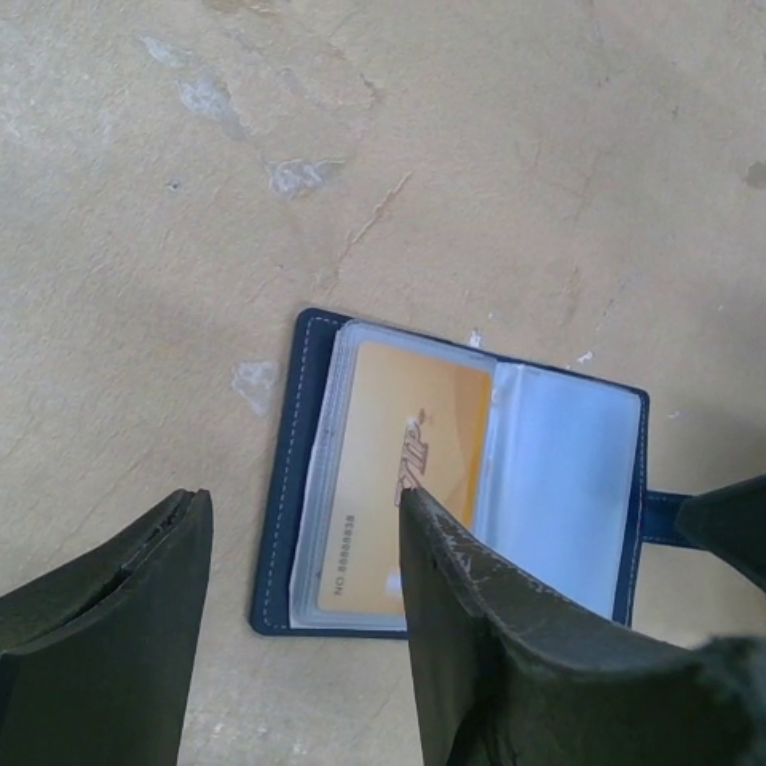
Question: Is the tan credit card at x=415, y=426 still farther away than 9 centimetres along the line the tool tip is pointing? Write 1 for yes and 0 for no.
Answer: 0

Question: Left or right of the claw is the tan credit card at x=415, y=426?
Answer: Right.

